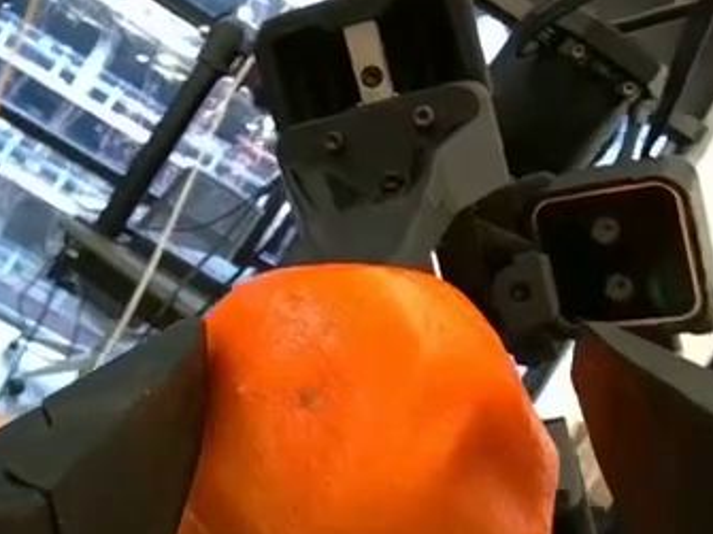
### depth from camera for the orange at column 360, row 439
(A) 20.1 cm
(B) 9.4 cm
B

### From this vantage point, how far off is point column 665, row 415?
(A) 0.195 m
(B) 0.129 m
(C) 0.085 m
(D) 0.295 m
C

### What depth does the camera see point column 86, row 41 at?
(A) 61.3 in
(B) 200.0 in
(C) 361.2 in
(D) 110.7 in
D

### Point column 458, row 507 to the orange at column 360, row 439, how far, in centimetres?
1.6 cm

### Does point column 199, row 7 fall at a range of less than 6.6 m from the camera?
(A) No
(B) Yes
B

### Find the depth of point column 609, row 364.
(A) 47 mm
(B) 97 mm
B

